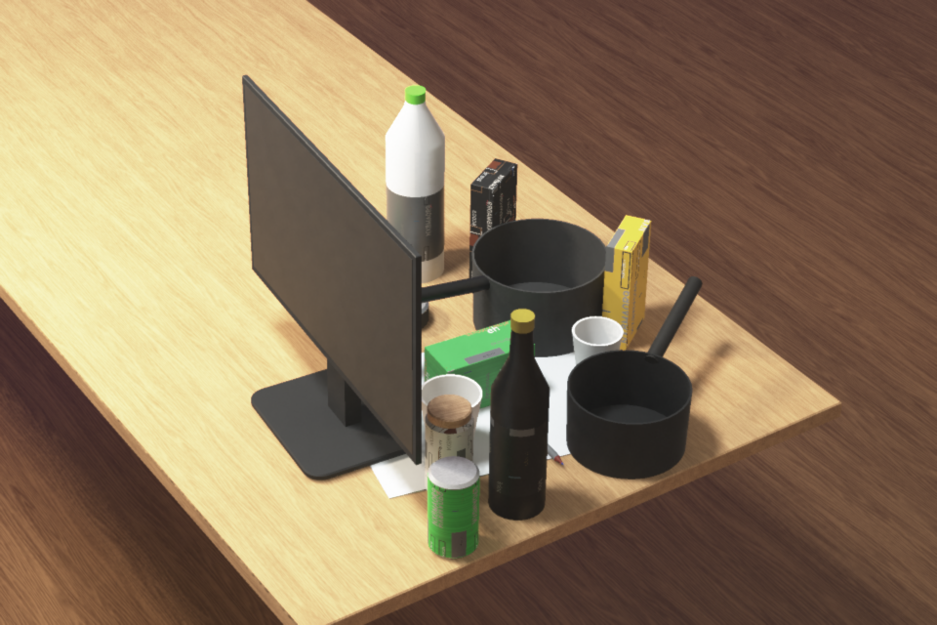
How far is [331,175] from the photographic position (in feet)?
9.038

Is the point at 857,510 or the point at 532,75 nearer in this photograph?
the point at 857,510

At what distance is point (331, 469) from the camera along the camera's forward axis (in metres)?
2.910

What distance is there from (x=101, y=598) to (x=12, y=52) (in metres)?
1.007

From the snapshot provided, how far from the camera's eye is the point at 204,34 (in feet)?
13.033

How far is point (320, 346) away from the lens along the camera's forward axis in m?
2.960

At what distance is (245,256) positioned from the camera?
3361 mm

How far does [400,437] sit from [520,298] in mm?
391

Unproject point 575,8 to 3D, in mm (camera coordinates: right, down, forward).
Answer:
(271, -770, 5479)

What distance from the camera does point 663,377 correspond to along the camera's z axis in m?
2.999

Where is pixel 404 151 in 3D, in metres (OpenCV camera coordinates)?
(-0.094, -0.236, 3.174)

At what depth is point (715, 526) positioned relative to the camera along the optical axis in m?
3.814

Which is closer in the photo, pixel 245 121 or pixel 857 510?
pixel 245 121

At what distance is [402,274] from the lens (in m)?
2.633

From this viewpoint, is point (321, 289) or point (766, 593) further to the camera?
point (766, 593)

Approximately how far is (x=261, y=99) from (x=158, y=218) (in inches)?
23.48

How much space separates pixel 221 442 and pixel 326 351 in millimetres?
196

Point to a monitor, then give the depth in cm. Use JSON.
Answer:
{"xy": [333, 302], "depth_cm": 287.0}

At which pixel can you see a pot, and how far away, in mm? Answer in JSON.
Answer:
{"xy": [631, 399], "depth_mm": 3041}
